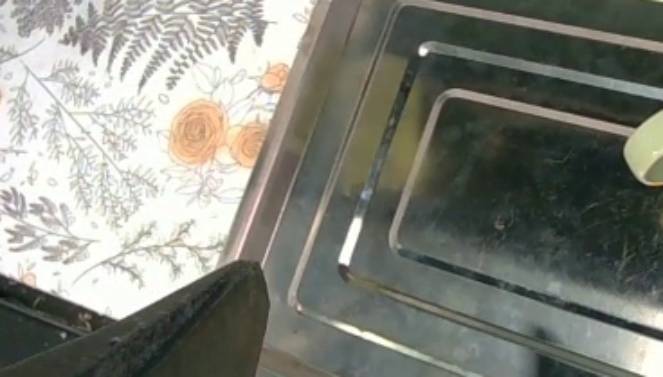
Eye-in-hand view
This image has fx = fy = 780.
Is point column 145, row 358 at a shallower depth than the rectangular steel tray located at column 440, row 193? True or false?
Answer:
true
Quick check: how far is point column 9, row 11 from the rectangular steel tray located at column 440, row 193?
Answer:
35.1 cm
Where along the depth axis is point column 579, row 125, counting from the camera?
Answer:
35.8 cm
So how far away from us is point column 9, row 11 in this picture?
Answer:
57.7 cm
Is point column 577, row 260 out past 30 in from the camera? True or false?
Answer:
false
